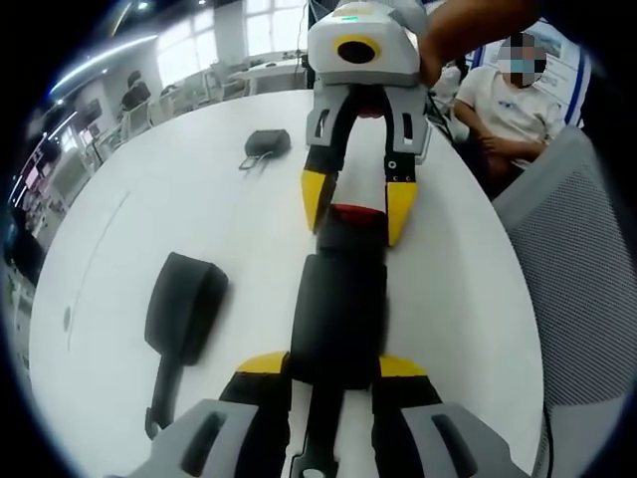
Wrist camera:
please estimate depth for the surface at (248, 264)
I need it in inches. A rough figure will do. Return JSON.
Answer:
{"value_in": 6}
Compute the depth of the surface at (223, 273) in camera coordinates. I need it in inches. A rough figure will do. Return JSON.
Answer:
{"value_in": 6}
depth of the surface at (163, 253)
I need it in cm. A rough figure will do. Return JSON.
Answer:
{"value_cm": 16}
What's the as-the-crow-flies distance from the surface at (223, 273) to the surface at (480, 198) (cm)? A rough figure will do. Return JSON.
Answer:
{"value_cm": 29}
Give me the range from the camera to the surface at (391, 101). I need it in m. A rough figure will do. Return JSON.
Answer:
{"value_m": 0.12}
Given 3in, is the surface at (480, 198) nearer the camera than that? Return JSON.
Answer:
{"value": false}
